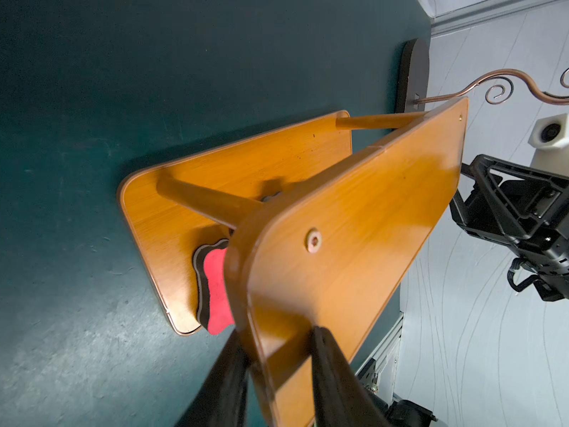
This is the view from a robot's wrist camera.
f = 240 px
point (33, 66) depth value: 12.2 cm
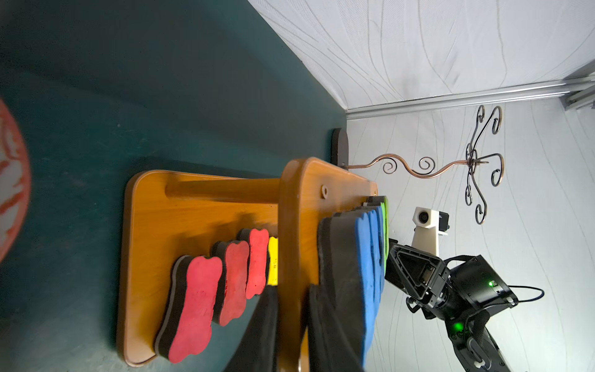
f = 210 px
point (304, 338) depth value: 8.1 cm
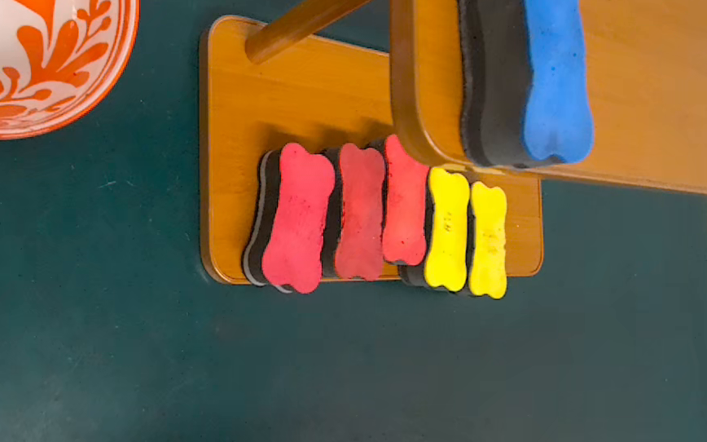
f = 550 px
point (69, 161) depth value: 23.3 cm
